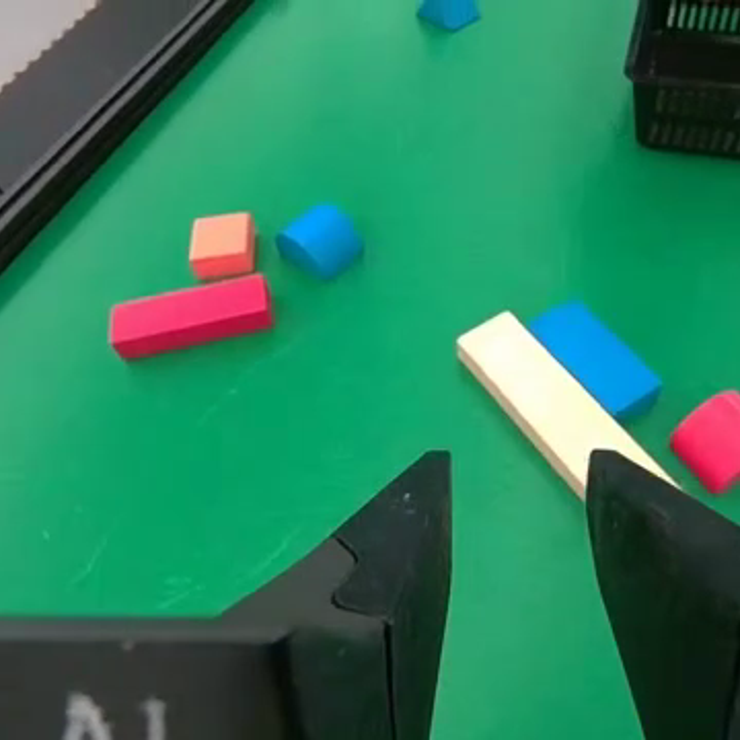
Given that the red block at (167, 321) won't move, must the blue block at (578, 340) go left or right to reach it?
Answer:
left
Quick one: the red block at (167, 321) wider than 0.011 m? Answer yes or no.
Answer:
yes
